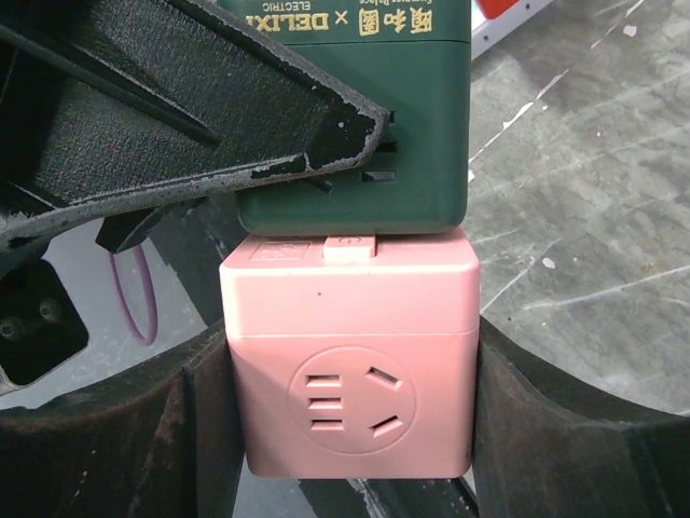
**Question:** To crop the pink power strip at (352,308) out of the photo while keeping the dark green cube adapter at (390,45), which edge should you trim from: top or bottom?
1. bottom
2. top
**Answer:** 1. bottom

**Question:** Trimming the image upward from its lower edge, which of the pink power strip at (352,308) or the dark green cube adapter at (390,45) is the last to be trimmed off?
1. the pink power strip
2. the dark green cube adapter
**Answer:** 2. the dark green cube adapter

